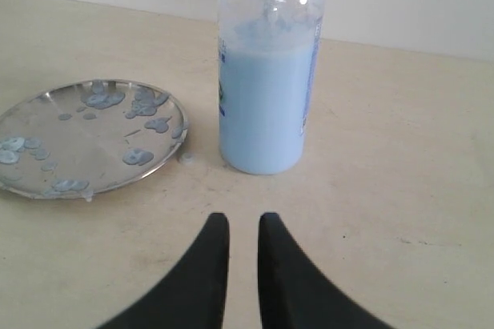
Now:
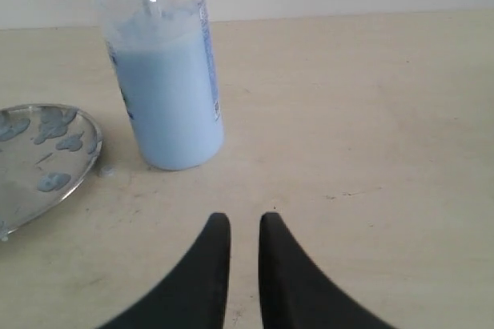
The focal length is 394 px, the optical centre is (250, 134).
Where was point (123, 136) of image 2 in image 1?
[206, 129]
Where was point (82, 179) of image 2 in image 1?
[164, 162]
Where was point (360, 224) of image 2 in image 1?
[433, 277]
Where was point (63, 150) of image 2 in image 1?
[150, 130]
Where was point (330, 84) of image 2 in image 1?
[420, 122]
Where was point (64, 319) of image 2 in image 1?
[128, 290]
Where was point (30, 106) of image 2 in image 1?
[130, 82]
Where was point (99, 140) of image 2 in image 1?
[185, 128]
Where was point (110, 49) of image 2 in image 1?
[223, 47]
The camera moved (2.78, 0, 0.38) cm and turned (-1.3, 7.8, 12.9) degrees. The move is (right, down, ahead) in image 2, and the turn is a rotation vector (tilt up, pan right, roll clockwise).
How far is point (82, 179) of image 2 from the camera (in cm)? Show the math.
Match in image 1: (164, 162)
Lens distortion: small
Corrected for the turn = (164, 162) rotated by (1.3, -7.8, -12.9) degrees = (114, 179)
Shift in x = 114 - 82 = 32 px
Pixels from centre = 114 - 250 = -136 px
Depth = (focal length * move right - pixels from centre * move ahead) / shift = (394 * 2.78 - (-136) * 0.38) / 32 = (1095.32 - (-51.68)) / 32 = 1147 / 32 = 35.8 cm
